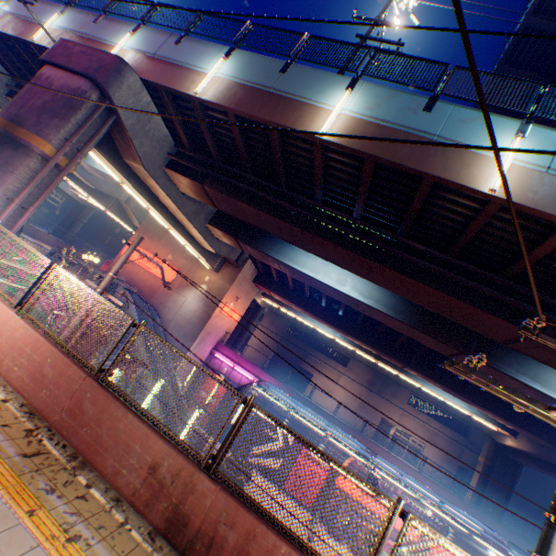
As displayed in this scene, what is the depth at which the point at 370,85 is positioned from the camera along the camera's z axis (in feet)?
31.1

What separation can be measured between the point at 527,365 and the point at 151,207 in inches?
823

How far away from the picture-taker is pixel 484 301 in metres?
10.0

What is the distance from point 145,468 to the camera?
4533 millimetres

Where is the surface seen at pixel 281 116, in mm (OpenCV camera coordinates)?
(101, -5326, 9699)

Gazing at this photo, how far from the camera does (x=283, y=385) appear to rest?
2655cm

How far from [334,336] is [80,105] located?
2809 cm

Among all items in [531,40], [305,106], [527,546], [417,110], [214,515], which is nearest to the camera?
[214,515]

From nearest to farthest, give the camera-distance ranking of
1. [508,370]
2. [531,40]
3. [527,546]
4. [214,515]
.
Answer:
1. [214,515]
2. [508,370]
3. [531,40]
4. [527,546]

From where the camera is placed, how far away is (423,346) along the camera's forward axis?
23.4m

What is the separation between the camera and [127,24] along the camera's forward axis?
42.4 ft

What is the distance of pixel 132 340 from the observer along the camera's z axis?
5.26 m

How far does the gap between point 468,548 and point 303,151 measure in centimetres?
2870

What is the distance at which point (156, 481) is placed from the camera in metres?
4.44

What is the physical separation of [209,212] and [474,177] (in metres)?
14.9

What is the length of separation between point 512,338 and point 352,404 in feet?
123

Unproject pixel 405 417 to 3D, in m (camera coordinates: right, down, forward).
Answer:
(18.40, 20.12, 42.31)

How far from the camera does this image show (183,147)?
1468 cm

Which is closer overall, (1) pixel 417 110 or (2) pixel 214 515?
(2) pixel 214 515

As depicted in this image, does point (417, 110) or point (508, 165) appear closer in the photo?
point (508, 165)

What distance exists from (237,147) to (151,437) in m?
11.4

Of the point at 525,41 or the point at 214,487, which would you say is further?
the point at 525,41

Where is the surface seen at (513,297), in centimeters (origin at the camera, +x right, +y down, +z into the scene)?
(787, 66, 992)
